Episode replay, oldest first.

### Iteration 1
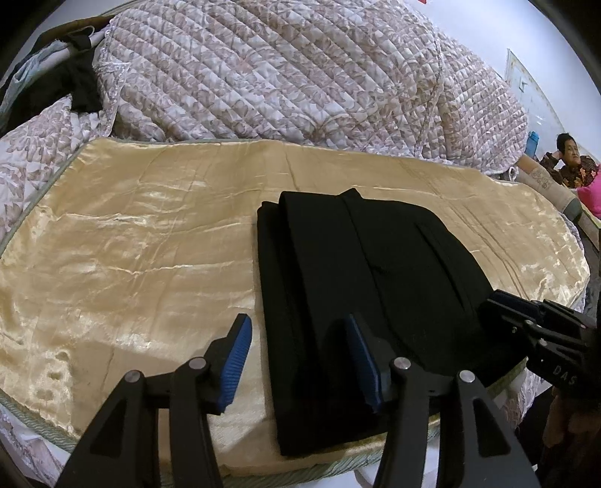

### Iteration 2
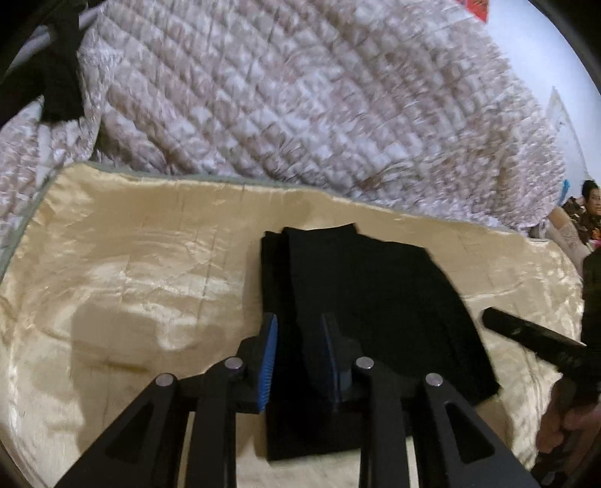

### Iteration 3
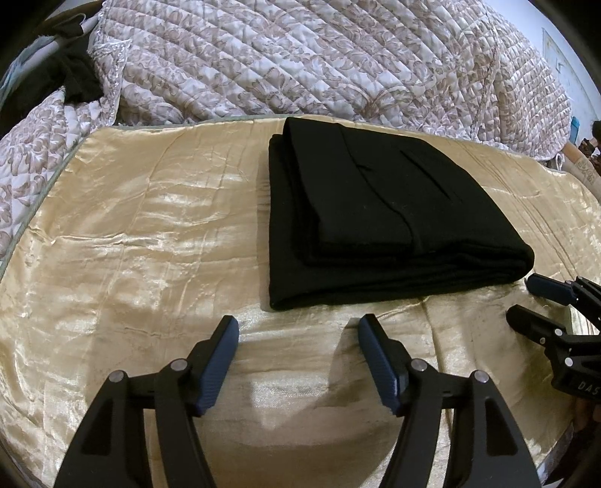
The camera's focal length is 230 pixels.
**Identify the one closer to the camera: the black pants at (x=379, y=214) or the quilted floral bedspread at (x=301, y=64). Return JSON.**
{"value": "black pants"}

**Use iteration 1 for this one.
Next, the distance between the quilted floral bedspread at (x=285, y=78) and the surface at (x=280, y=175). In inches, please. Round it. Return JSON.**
{"value_in": 11}

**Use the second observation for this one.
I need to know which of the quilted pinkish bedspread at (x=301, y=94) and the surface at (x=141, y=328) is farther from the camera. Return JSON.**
{"value": "quilted pinkish bedspread at (x=301, y=94)"}

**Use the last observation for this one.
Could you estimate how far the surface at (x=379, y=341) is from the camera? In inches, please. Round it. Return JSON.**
{"value_in": 3}

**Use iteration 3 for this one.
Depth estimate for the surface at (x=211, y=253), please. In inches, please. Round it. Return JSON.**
{"value_in": 6}

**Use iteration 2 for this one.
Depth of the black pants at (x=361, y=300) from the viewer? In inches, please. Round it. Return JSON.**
{"value_in": 7}

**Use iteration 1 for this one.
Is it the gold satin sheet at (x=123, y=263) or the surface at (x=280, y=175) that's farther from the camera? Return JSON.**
{"value": "surface at (x=280, y=175)"}

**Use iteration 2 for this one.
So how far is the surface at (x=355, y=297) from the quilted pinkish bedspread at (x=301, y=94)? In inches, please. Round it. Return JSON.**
{"value_in": 11}

